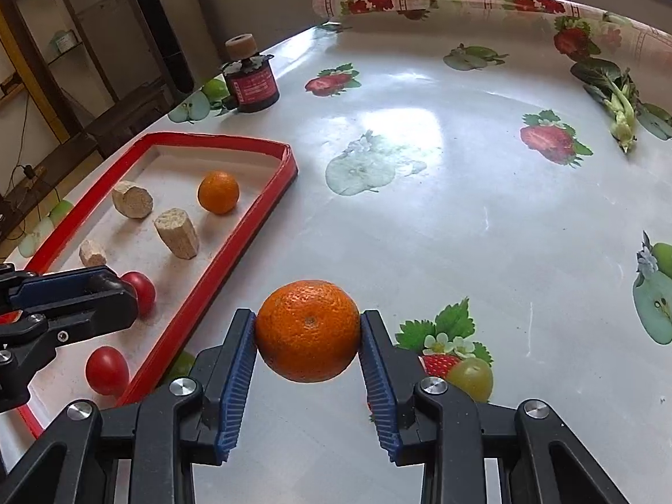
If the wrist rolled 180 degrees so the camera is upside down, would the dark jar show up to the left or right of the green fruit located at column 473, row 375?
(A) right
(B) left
A
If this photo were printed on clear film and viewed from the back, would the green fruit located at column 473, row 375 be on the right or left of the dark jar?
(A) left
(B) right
A
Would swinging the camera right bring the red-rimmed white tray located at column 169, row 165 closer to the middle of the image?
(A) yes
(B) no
B
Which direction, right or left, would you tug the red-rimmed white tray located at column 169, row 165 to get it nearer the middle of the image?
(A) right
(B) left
A
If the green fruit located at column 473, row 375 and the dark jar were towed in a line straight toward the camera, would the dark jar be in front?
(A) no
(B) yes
A
